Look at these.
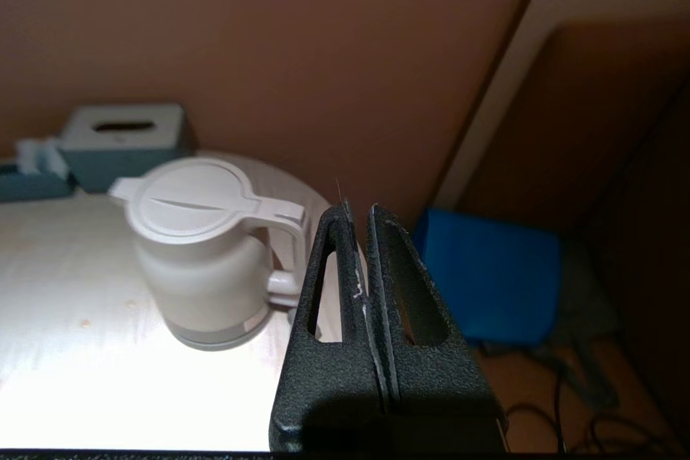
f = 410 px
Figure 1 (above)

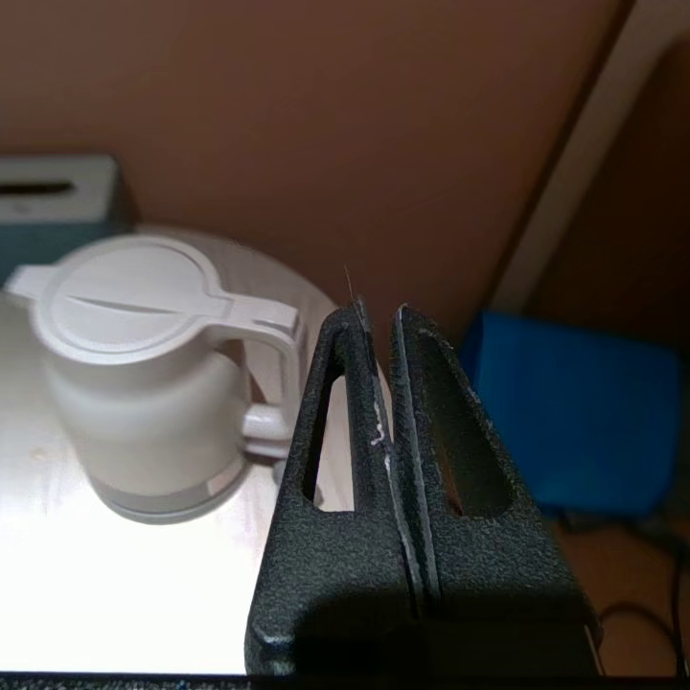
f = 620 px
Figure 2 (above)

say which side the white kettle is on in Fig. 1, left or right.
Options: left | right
left

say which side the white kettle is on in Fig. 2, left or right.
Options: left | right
left

